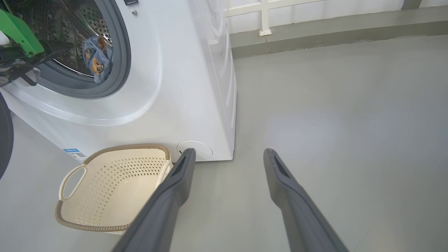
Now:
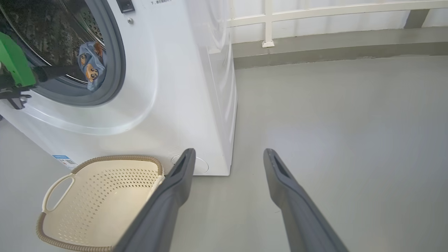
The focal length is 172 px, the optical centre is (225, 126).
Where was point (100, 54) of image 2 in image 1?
[104, 48]
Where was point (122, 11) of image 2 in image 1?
[126, 3]
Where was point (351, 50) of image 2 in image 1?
[349, 35]
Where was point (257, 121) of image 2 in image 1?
[257, 108]
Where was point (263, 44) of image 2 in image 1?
[260, 33]
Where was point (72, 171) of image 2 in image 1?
[84, 162]
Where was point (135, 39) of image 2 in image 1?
[139, 30]
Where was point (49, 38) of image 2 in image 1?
[52, 36]
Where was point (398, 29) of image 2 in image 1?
[395, 11]
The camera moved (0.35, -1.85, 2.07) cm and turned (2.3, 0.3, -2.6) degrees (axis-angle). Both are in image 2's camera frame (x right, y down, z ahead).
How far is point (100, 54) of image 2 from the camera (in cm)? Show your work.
Same point in image 1: (104, 48)
Lens distortion: too large to triangulate
Depth by eye ≈ 37.8 cm
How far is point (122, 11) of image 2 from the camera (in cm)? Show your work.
Same point in image 1: (126, 3)
Lens distortion: too large to triangulate
Depth by eye ≈ 22.9 cm
